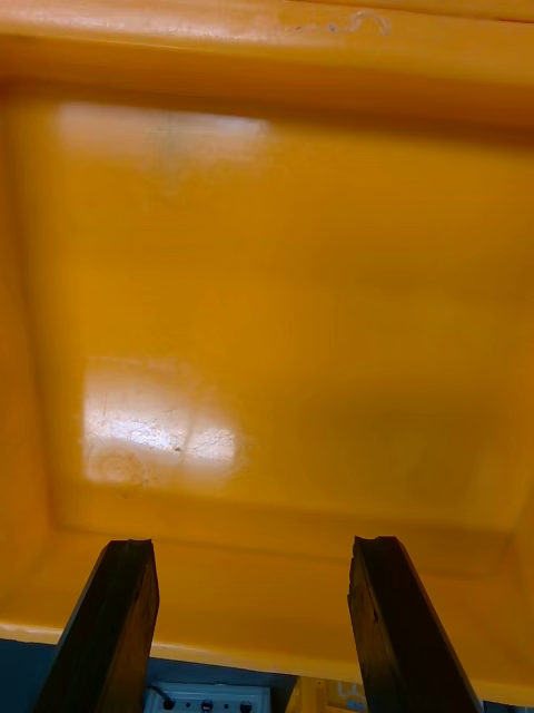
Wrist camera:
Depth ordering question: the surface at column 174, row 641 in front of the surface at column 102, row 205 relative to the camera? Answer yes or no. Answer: No
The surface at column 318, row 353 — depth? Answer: About 23.5cm from the camera.
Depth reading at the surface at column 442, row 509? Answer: Somewhere near 27.2cm.
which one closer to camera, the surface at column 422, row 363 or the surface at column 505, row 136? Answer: The surface at column 505, row 136 is closer.
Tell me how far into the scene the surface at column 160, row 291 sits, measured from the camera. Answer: 22.7cm or so.
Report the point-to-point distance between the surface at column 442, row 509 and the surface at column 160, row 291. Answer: The distance is about 21.6cm.
